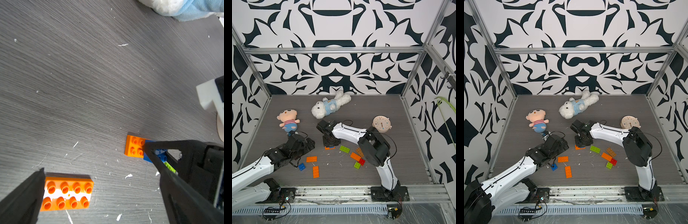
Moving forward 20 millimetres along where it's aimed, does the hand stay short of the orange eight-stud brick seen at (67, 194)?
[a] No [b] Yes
b
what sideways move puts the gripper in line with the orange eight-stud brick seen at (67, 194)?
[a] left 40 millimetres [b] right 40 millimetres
a
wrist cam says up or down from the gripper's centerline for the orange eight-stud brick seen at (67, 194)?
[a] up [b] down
b
